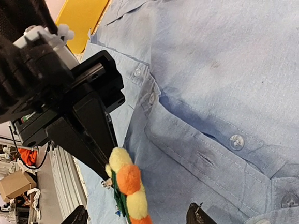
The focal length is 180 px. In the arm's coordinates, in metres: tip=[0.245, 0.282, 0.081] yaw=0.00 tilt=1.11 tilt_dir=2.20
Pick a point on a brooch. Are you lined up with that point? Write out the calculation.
Brooch: at (132, 199)
Where the gripper would land if lowered straight down: (136, 213)
Error right in the image ≈ 0.012 m, after correcting for the viewing angle (in raw pixels, the point is left of the landing spot)
Error up in the image ≈ 0.009 m
Image right, in the arm's axes = (cos(yaw), sin(yaw)) = (cos(0.00), sin(0.00)) = (1.000, 0.000)
Image up, in the arm's axes = (-sin(yaw), cos(yaw)) = (0.000, 1.000)
Move = error right · image right + error up · image up = 0.012 · (1.000, 0.000) + 0.009 · (0.000, 1.000) = (0.012, 0.009) m
Goal = tip + move = (0.245, 0.282) + (0.012, 0.009) = (0.257, 0.291) m
Distance to move = √(0.012² + 0.009²) = 0.015 m
Lined up (within 0.02 m)? 0.015 < 0.02, so yes
